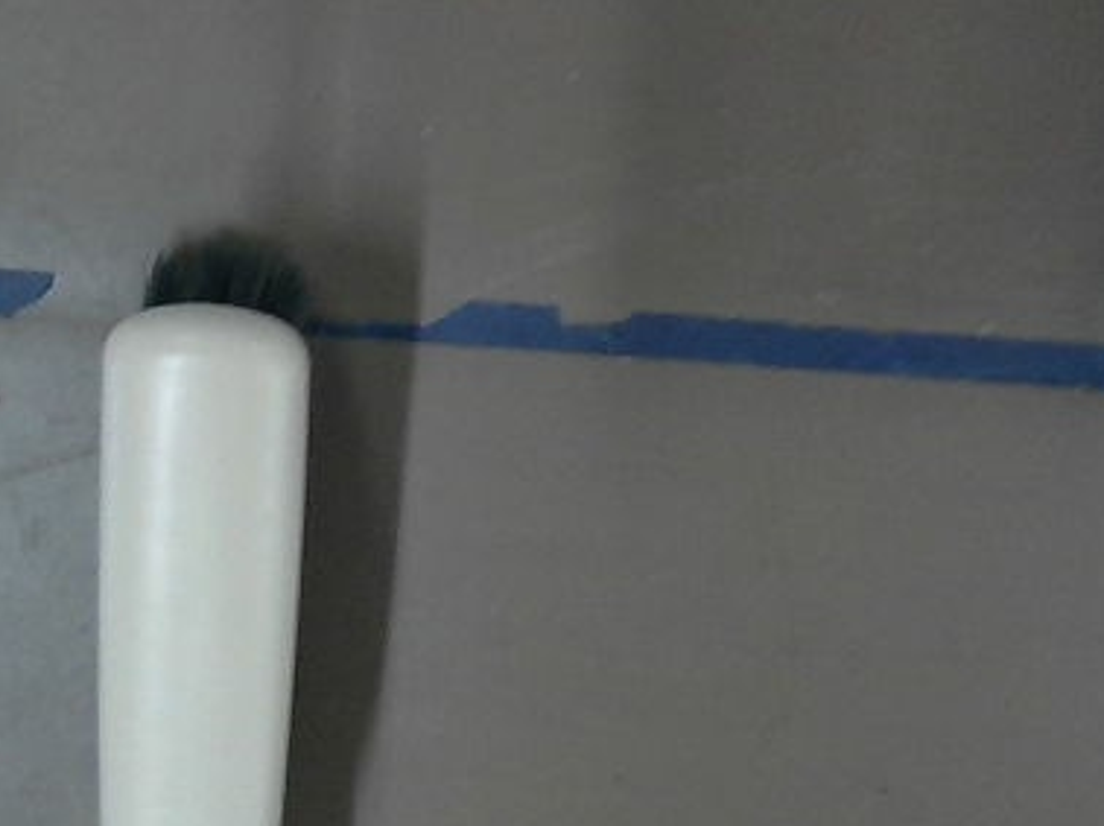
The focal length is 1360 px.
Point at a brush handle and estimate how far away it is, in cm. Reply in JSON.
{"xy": [205, 380], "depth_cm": 28.5}
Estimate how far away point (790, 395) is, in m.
0.343
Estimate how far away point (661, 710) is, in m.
0.375
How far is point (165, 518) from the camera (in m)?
0.293
